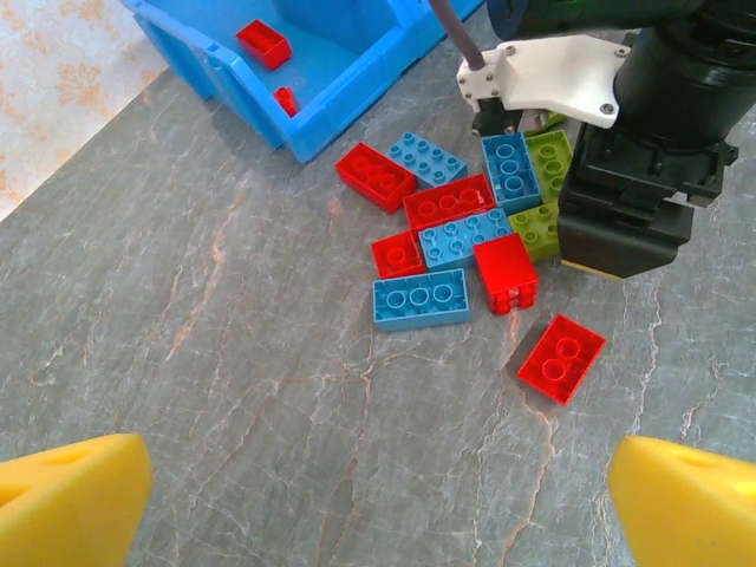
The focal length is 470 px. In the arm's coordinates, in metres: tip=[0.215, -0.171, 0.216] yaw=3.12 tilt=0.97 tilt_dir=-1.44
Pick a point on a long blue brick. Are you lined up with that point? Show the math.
Long blue brick: at (434, 165)
Spot straight below the gripper: (462, 509)
Error right in the picture ≈ 0.004 m
Error up in the picture ≈ 0.245 m
Picture right, in the arm's axes = (cos(yaw), sin(yaw)) = (cos(3.12), sin(3.12)) = (-1.000, 0.022)
Picture up, in the arm's axes = (-sin(yaw), cos(yaw)) = (-0.022, -1.000)
Move = error right · picture right + error up · picture up = 0.004 · (-1.000, 0.022) + 0.245 · (-0.022, -1.000) = (-0.009, -0.245) m
Target = tip + move = (0.215, -0.171) + (-0.009, -0.245) = (0.206, -0.416) m
Length of the move = √((-0.009)² + (-0.245)²) = 0.245 m
Lined up (within 0.02 m)? 0.245 ≥ 0.02, so no
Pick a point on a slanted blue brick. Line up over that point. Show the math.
Slanted blue brick: at (429, 300)
Spot straight below the gripper: (462, 509)
Error right in the picture ≈ -0.008 m
Error up in the picture ≈ 0.126 m
Picture right, in the arm's axes = (cos(yaw), sin(yaw)) = (cos(3.12), sin(3.12)) = (-1.000, 0.022)
Picture up, in the arm's axes = (-sin(yaw), cos(yaw)) = (-0.022, -1.000)
Move = error right · picture right + error up · picture up = -0.008 · (-1.000, 0.022) + 0.126 · (-0.022, -1.000) = (0.005, -0.126) m
Target = tip + move = (0.215, -0.171) + (0.005, -0.126) = (0.220, -0.297) m
Length of the move = √(0.005² + (-0.126)²) = 0.126 m
Already lined up (within 0.02 m)? 0.126 ≥ 0.02, so no
